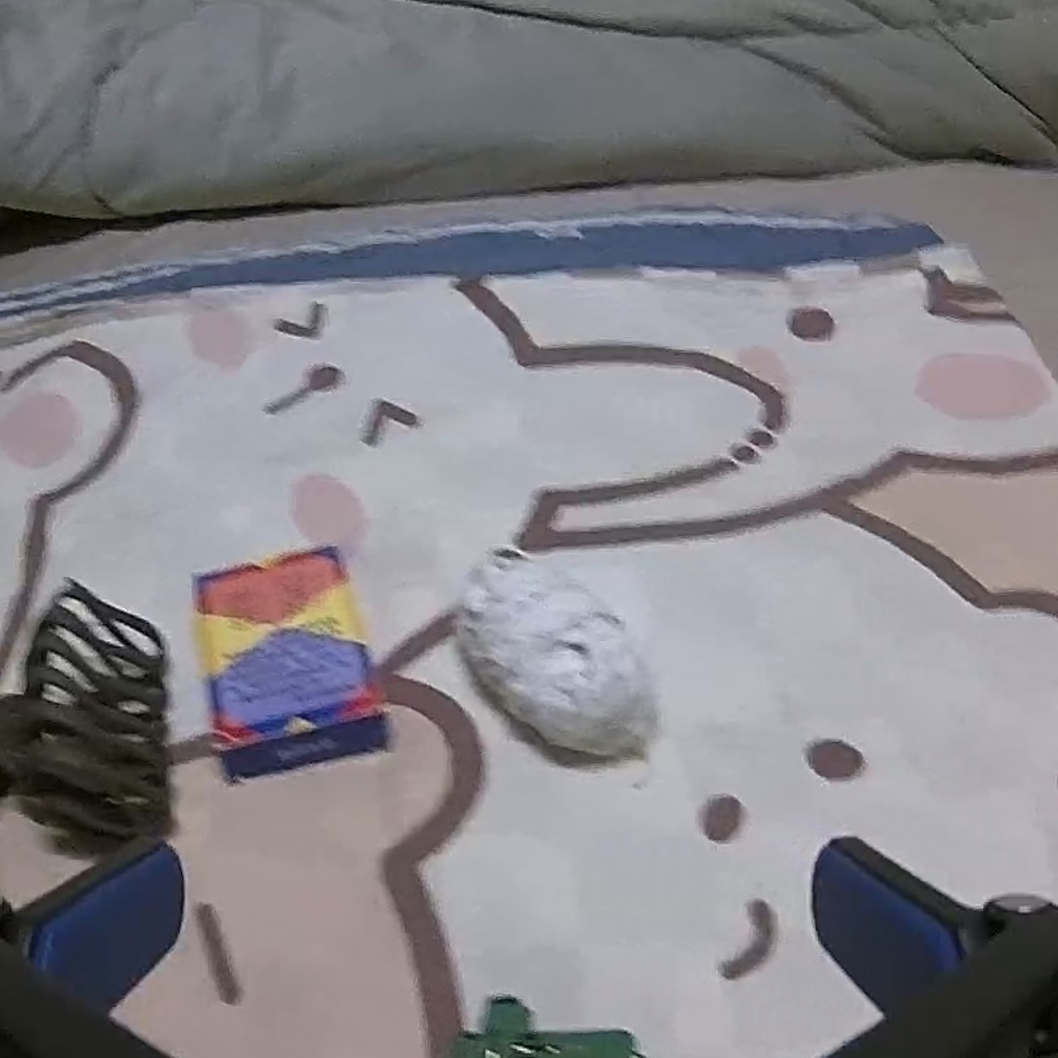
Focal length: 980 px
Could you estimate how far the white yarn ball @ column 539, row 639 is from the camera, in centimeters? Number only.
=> 31.3
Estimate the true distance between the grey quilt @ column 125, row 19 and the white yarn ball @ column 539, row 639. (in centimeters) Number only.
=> 60.1
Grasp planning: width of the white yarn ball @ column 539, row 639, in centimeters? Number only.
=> 4.6
